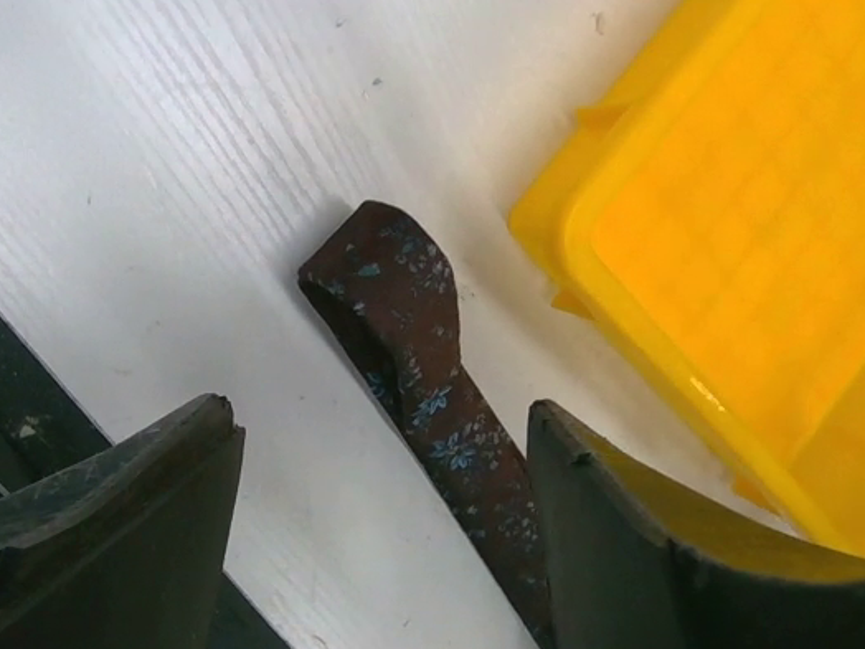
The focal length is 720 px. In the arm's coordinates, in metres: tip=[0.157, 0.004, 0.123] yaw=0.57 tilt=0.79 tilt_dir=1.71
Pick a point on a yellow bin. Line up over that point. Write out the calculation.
Yellow bin: pixel (811, 213)
Spot straight below the gripper: (264, 319)
Offset right in the image: about 0.264 m
Offset up in the image: about 0.037 m
Image right, in the arm's axes = (cos(yaw), sin(yaw)) = (cos(0.57), sin(0.57)) = (0.842, 0.540)
Image up, in the arm's axes = (-sin(yaw), cos(yaw)) = (-0.540, 0.842)
Move = offset right * image right + offset up * image up = 0.264 * (0.842, 0.540) + 0.037 * (-0.540, 0.842) = (0.202, 0.174) m
Goal = tip + move = (0.157, 0.004) + (0.202, 0.174) = (0.359, 0.178) m
Length of the move = sqrt(0.202^2 + 0.174^2) = 0.267 m
Already lined up (within 0.02 m)? 0.267 >= 0.02, so no
